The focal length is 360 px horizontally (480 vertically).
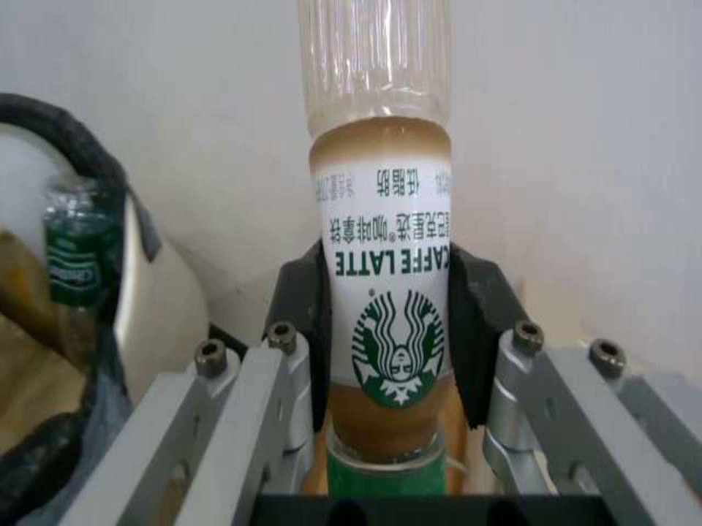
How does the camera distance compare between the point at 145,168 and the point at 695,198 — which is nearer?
the point at 695,198

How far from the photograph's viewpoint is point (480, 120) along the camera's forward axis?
1.083 feet

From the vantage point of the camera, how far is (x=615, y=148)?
0.304 m

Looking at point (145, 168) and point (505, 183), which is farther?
point (145, 168)

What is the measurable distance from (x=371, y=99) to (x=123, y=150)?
560 millimetres

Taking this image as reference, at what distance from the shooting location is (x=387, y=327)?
10.4cm

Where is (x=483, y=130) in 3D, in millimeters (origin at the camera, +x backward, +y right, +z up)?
(-334, 126, 95)

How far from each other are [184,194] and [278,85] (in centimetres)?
23.7

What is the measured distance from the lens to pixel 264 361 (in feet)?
0.248

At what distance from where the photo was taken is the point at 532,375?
0.251 feet

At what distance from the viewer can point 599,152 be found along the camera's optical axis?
30.9 cm

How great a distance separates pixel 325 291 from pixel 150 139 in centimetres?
49.5

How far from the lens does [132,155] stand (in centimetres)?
52.9

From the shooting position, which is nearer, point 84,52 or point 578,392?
point 578,392

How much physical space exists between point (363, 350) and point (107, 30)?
48.9 cm

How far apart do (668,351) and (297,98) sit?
0.460 metres

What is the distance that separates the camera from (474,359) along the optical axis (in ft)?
0.312

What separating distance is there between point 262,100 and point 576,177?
0.327 m

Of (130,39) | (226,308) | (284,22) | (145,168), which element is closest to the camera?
(284,22)

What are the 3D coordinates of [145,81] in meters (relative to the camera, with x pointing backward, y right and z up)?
(-0.445, -0.257, 0.173)

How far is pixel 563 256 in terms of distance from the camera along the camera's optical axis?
14.76 inches

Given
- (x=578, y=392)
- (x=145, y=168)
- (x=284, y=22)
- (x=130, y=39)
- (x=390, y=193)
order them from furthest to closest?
(x=145, y=168) > (x=130, y=39) > (x=284, y=22) > (x=390, y=193) > (x=578, y=392)

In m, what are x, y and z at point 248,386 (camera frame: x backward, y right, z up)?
(-0.070, -0.020, -0.018)
